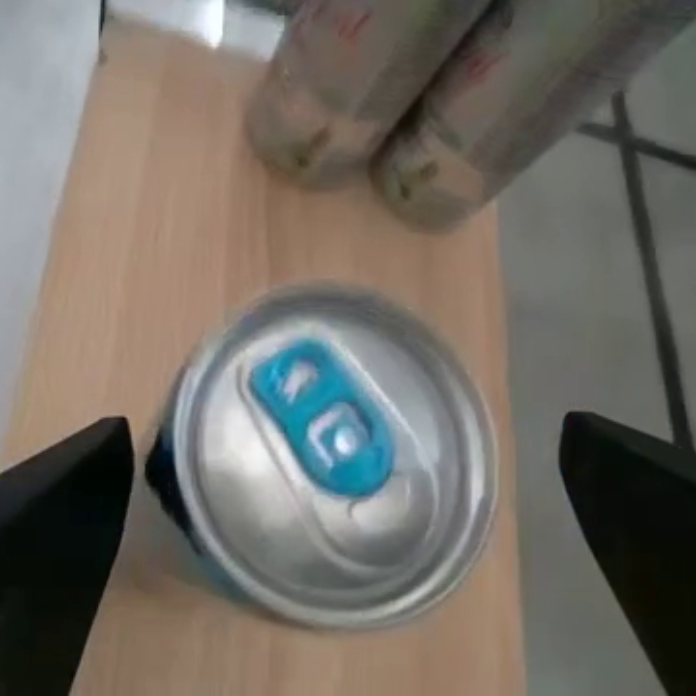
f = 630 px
How close are the fingertips to the soda can at [325, 464], distance-wise?
About 1.7 centimetres.
